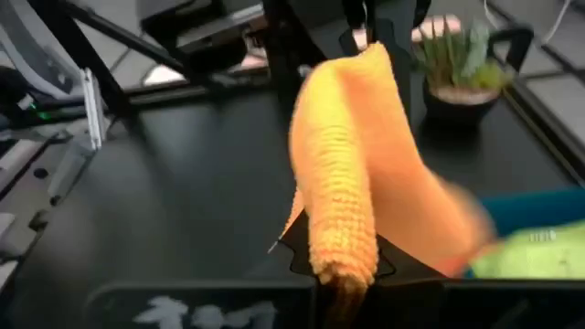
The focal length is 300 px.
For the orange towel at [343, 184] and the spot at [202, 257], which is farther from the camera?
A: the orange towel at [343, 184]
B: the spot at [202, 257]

B

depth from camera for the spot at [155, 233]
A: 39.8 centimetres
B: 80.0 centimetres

A

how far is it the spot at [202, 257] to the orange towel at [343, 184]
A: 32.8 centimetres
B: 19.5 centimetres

A

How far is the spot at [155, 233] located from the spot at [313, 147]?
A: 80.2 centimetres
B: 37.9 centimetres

B

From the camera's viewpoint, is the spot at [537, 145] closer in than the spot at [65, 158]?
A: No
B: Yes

B

